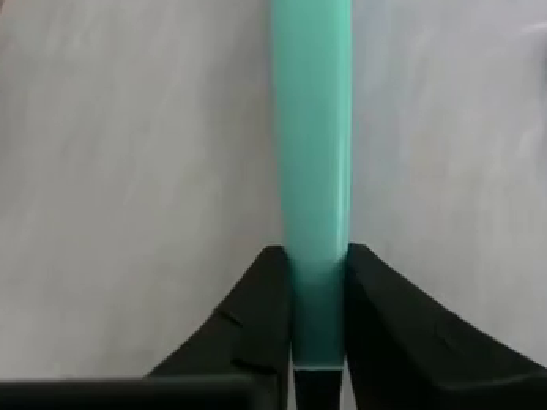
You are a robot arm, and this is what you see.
The photo places the point at (114, 38) at a depth of 115 millimeters.
The teal-handled spoon @ (312, 95) has a depth from the camera of 87 millimeters.
The segment joining the point at (390, 267) and the point at (193, 221) has a length of 40 millimeters.
In camera coordinates, the point at (390, 267) has a depth of 97 millimeters.
The distance from the camera to the point at (101, 287) is 101 millimeters.
